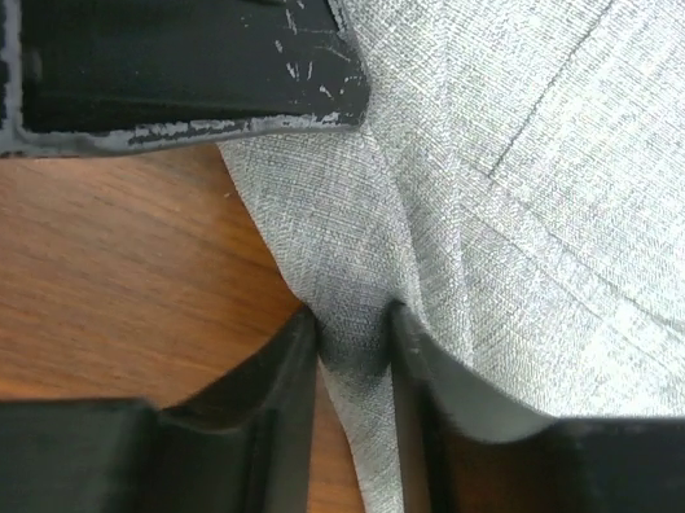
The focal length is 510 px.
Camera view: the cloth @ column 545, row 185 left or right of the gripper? right
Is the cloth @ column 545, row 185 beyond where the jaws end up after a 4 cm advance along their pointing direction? no
